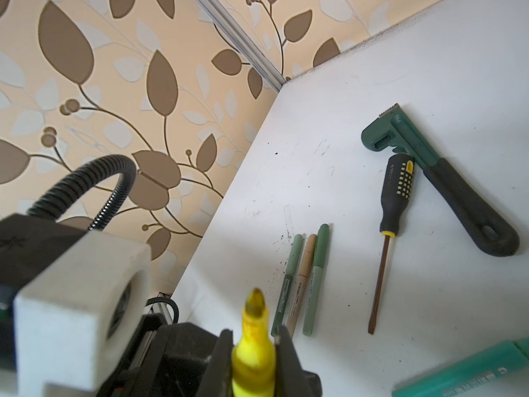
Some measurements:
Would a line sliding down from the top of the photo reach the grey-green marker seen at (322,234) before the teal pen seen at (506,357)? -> Yes
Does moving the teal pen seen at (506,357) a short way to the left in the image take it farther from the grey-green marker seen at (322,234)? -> No
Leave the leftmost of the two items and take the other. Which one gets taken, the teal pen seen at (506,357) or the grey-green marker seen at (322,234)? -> The teal pen
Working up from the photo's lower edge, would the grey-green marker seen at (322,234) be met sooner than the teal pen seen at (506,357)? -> No
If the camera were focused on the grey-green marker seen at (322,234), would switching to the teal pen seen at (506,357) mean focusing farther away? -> No
